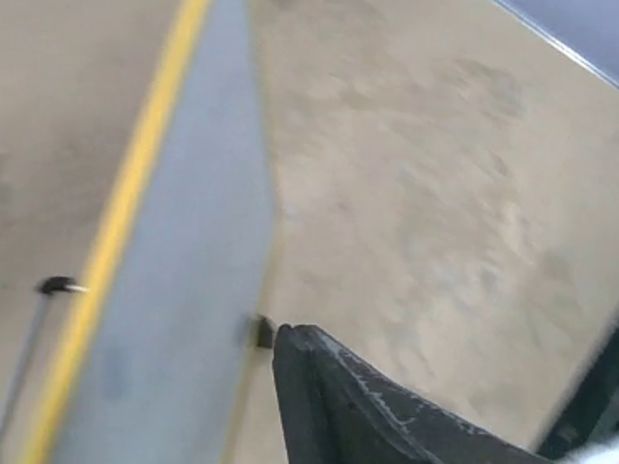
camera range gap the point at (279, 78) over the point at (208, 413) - 23.6 centimetres
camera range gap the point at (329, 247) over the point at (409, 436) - 47.7 centimetres
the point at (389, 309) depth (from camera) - 56.6 centimetres
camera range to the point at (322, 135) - 62.4 centimetres
